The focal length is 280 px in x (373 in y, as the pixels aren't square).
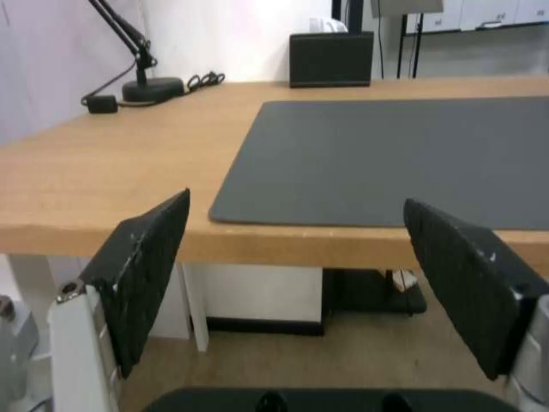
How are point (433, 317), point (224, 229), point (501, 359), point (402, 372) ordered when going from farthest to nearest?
point (433, 317) → point (402, 372) → point (224, 229) → point (501, 359)

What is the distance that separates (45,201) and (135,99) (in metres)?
0.413

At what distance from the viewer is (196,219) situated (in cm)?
25.0

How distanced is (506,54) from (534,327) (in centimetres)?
362.6

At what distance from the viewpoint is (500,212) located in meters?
0.236

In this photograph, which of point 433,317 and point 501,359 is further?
point 433,317

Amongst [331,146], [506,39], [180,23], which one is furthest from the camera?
[506,39]

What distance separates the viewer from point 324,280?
1.086 metres

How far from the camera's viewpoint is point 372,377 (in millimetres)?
993

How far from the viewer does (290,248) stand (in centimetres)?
23.6

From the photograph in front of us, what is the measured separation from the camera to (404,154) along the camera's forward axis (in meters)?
0.334

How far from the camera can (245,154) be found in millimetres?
353

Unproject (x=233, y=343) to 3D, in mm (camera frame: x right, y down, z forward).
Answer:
(-167, 415, 1127)

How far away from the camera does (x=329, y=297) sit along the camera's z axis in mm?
1176

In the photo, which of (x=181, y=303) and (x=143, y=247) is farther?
(x=181, y=303)

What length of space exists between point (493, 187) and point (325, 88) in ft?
1.550

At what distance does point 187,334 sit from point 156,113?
0.808m

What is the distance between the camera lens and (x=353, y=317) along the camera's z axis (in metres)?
1.190

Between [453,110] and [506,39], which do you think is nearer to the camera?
[453,110]

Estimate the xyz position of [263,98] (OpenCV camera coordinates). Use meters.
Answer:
(-0.024, -0.185, 0.632)

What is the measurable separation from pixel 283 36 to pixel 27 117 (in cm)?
84.2

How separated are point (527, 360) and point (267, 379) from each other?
1041mm

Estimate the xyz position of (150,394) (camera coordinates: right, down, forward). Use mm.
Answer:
(-443, 505, 987)
